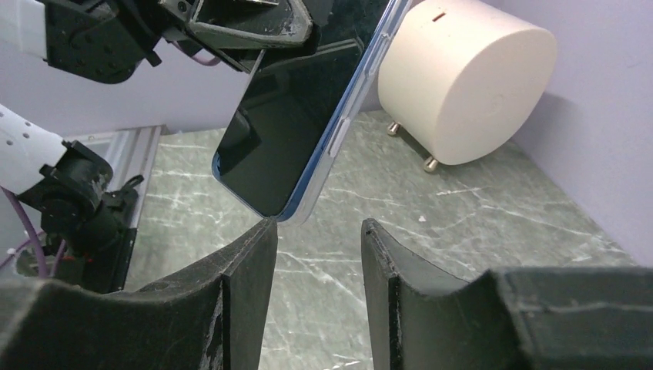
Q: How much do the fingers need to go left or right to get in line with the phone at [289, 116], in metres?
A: That's 0.016 metres to the left.
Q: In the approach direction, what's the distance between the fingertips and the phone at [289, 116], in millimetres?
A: Roughly 50 millimetres ahead of the tips.
